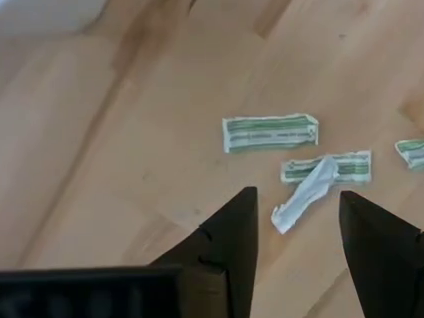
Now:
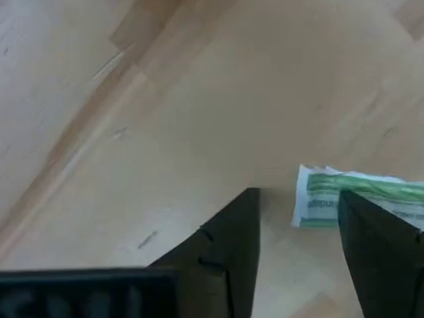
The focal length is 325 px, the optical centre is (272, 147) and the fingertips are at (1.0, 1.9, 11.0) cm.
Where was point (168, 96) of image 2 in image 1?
[144, 91]
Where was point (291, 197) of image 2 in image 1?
[220, 138]
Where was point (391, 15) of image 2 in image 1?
[250, 29]
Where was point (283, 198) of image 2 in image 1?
[216, 138]
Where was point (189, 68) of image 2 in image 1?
[153, 75]
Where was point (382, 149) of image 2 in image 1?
[263, 99]
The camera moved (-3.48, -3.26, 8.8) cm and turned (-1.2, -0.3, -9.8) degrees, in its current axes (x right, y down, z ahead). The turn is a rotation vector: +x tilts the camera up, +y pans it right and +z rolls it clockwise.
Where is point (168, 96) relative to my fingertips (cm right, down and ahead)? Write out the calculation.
In image 1: (144, 91)
Lens distortion: small
Corrected for the turn = (144, 91) rotated by (1.2, 0.3, 9.8) degrees = (157, 63)
Shift in y = 63 - 96 = -33 px
Pixels from centre = 63 - 147 = -84 px
Depth = (focal length * move down - pixels from centre * move ahead) / shift = (325 * (-3.26) - (-84) * 8.8) / (-33) = (-1059.5 - (-739.2)) / (-33) = -320.3 / (-33) = 9.7 cm
Right of the camera = (x - centre x) * depth / focal length = (168 - 272) * 9.7 / 325 = -3.1 cm
Down from the camera = (y - centre y) * depth / focal length = (96 - 147) * 9.7 / 325 = -1.5 cm
Offset = (right, down, depth) - fingertips = (-3.1, -1.5, 9.7) - (1.0, 1.9, 11.0) = (-4.1, -3.4, -1.3) cm
Between the fingers? no
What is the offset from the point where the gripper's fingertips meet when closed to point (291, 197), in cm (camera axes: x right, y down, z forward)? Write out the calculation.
In image 1: (220, 138)
Lens distortion: small
Corrected for the turn = (220, 138) rotated by (1.2, 0.3, 9.8) degrees = (225, 123)
Shift in y = 123 - 197 = -74 px
Pixels from centre = 123 - 147 = -24 px
Depth = (focal length * move down - pixels from centre * move ahead) / shift = (325 * (-3.26) - (-24) * 8.8) / (-74) = (-1059.5 - (-211.2)) / (-74) = -848.3 / (-74) = 11.5 cm
Right of the camera = (x - centre x) * depth / focal length = (291 - 272) * 11.5 / 325 = 0.7 cm
Down from the camera = (y - centre y) * depth / focal length = (197 - 147) * 11.5 / 325 = 1.8 cm
Offset = (right, down, depth) - fingertips = (0.7, 1.8, 11.5) - (1.0, 1.9, 11.0) = (-0.3, -0.1, 0.5) cm
Between the fingers? maybe
